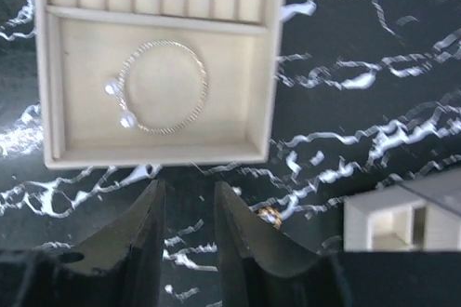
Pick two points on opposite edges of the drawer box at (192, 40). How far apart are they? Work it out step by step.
Real size ≈ 13.3 cm
Endpoints: (37, 40), (279, 40)
Size in pixels = 279 - 37 = 242 px
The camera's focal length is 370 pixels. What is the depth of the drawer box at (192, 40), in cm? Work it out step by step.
Distance from the camera = focal length * real size / size in pixels = 370 * 13.3 / 242 = 20.3 cm
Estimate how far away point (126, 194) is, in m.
0.247
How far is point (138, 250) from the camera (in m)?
0.079
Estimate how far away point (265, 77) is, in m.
0.223
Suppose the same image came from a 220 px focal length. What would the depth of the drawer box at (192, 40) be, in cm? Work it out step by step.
Distance from the camera = focal length * real size / size in pixels = 220 * 13.3 / 242 = 12.1 cm
